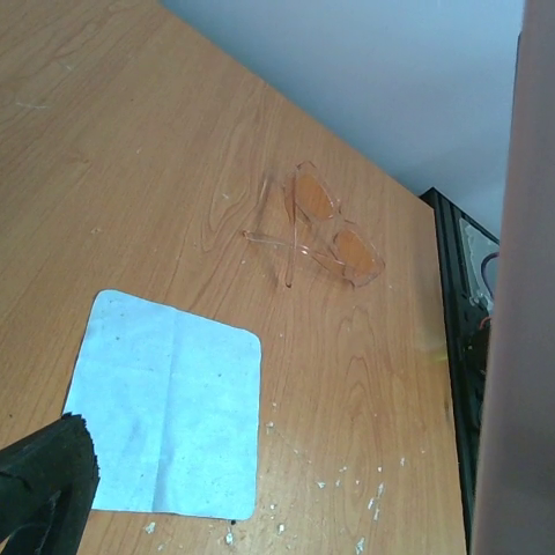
the light-blue cloth est. width (inches): 5.3
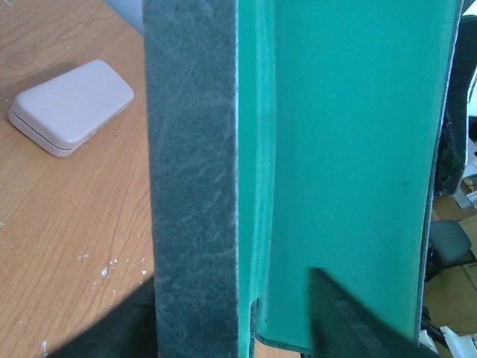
the pink case est. width (inches): 2.9
